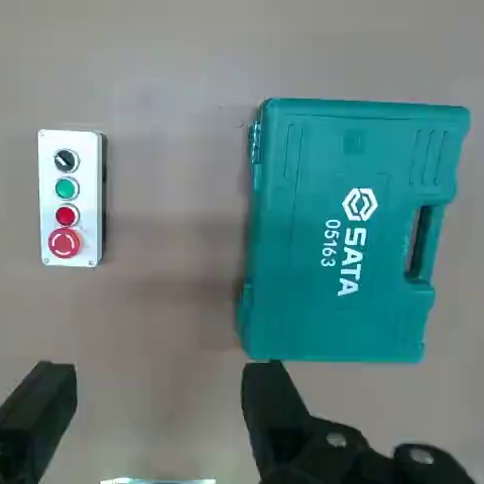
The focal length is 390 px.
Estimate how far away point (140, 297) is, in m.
0.59
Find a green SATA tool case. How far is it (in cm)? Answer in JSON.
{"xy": [352, 189], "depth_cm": 47.9}
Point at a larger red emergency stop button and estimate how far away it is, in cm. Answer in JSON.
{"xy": [64, 239], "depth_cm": 48.1}
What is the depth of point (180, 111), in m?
0.52
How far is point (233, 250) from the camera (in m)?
0.57
